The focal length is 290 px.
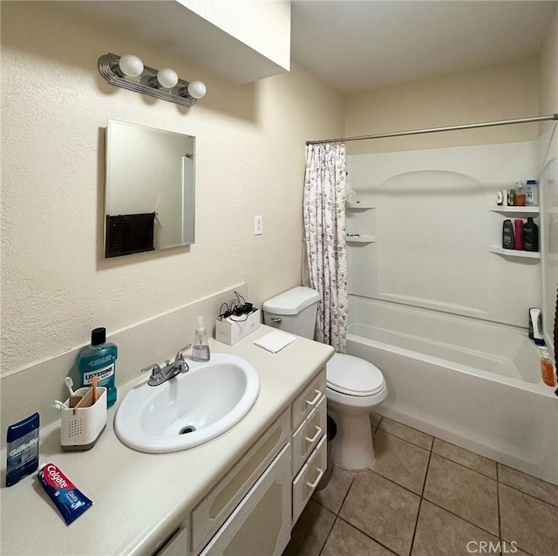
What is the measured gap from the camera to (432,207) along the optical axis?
2426 millimetres

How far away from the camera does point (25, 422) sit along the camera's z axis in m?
0.71

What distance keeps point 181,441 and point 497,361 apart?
237 centimetres

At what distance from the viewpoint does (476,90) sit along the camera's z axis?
2.12m

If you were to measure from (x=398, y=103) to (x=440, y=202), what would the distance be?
889 millimetres

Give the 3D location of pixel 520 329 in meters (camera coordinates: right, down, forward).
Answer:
(1.78, 0.38, 2.15)

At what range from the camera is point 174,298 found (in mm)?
1286

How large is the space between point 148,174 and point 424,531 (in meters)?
1.99

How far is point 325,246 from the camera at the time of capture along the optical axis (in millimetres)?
2043

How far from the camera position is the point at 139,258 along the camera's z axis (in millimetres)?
1146

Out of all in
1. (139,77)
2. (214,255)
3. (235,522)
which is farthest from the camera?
(214,255)

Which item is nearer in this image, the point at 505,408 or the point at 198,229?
the point at 198,229

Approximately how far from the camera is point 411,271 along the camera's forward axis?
8.43ft

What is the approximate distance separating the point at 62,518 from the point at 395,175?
109 inches

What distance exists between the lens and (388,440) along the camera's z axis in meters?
1.90

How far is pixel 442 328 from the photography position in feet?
8.04

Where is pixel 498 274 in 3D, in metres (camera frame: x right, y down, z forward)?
(1.65, -0.03, 2.20)

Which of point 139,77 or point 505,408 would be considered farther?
point 505,408

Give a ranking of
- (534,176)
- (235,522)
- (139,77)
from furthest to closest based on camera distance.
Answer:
1. (534,176)
2. (139,77)
3. (235,522)

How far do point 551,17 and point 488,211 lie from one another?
43.6 inches

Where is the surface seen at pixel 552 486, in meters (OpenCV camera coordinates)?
(1.46, 1.11, 1.56)

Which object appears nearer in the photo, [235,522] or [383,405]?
[235,522]

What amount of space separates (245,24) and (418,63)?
1.53 m
